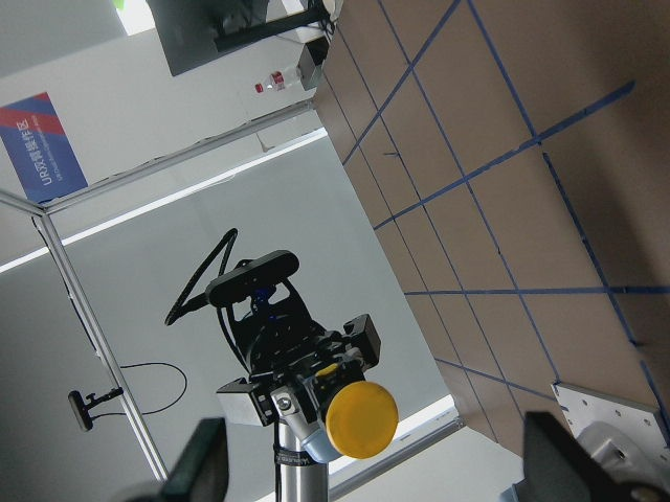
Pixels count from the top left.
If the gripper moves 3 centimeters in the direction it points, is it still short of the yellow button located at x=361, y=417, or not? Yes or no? yes
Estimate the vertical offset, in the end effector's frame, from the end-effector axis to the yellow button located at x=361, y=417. down by 3.4 centimeters
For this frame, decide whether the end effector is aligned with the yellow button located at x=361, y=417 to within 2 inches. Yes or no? yes
